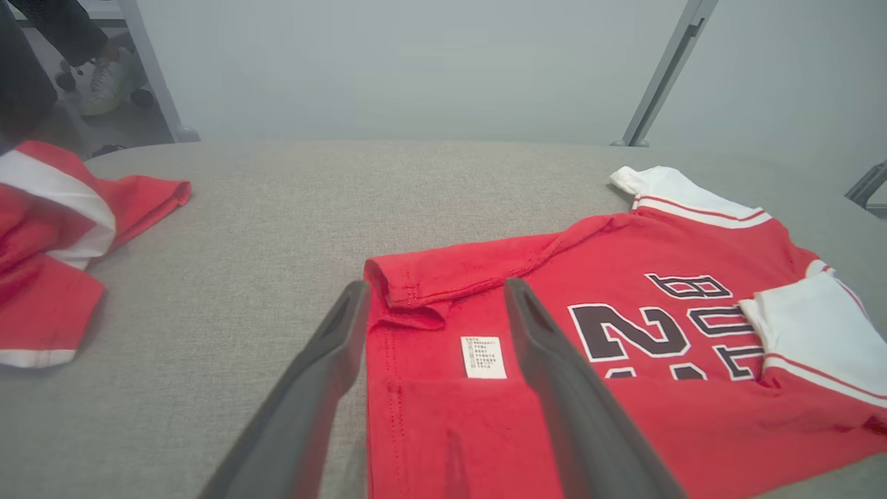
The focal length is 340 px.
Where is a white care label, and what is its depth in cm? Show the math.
Pixel: (481, 348)
Edges: (463, 357), (502, 357)
Size in the image = 502 - 463 = 39 px
True size ≈ 2.5 cm
Distance = focal length · true size / size in the image = 340 · 2.5 / 39 = 21.8 cm
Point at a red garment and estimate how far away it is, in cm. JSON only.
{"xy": [72, 213], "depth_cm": 21.1}
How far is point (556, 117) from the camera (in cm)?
76.6
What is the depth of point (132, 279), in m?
0.235
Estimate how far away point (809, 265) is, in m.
0.306
